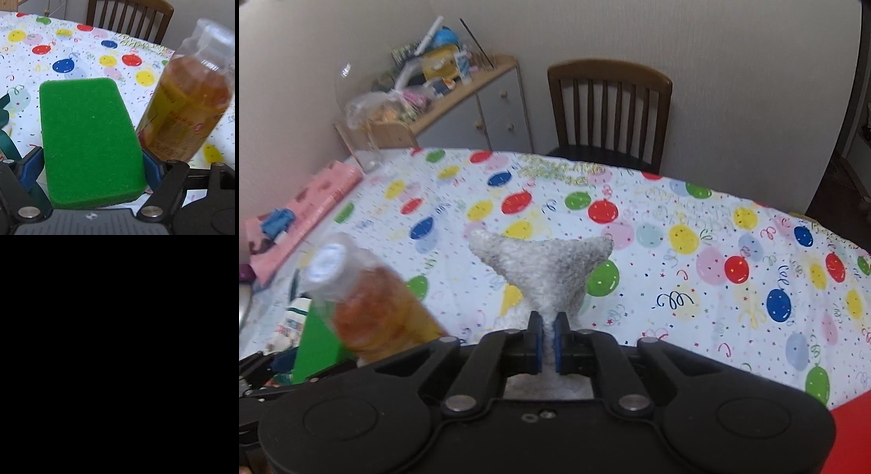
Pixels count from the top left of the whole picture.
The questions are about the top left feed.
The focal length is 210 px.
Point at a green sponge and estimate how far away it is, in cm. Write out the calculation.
Position in the image: (89, 143)
Endpoints: (43, 148), (136, 135)
Size in pixels = √((136 - 43)² + (148 - 135)²) = 94 px
Actual size ≈ 6.0 cm
Depth = focal length · actual size / size in pixels = 210 · 6.0 / 94 = 13.4 cm
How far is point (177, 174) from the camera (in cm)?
8.2
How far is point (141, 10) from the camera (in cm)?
100.6
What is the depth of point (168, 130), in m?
0.15
